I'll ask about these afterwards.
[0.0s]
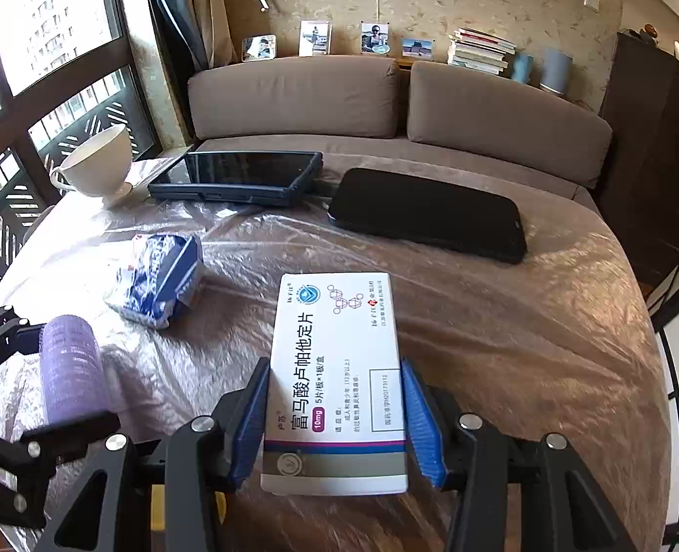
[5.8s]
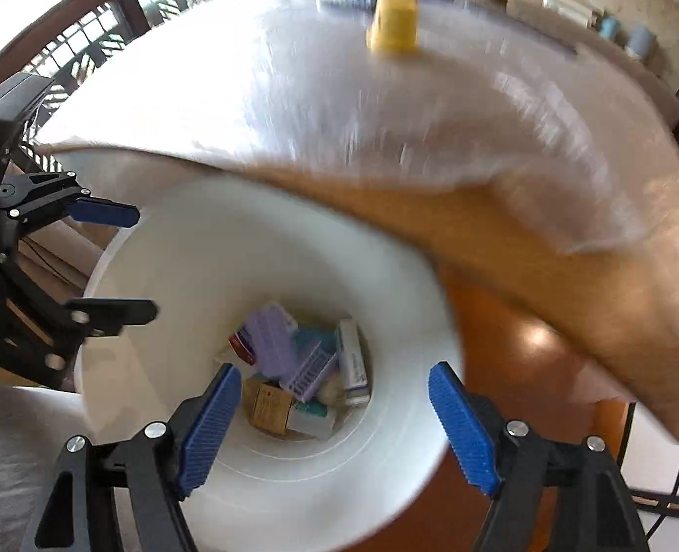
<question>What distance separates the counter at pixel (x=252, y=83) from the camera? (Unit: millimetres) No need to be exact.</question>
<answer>It's about 155 millimeters away.</answer>
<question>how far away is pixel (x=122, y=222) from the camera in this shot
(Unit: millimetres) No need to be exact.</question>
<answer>That's 177 millimeters.</answer>
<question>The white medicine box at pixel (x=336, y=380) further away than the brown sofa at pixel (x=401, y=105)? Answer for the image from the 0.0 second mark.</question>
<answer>no</answer>
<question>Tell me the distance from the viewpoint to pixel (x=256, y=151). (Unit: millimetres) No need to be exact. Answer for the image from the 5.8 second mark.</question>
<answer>Roughly 128 millimeters.</answer>
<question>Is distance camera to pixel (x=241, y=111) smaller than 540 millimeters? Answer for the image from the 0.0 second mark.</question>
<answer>no</answer>
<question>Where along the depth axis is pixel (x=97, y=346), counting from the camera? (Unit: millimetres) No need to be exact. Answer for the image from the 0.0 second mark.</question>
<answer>Pixel (x=97, y=346) sits about 131 millimeters away.</answer>
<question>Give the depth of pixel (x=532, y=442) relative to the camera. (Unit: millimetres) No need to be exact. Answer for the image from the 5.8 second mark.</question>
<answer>It's about 58 millimeters away.</answer>
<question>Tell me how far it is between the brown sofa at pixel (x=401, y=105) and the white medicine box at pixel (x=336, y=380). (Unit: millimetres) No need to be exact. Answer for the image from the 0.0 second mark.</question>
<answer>The distance is about 1245 millimeters.</answer>
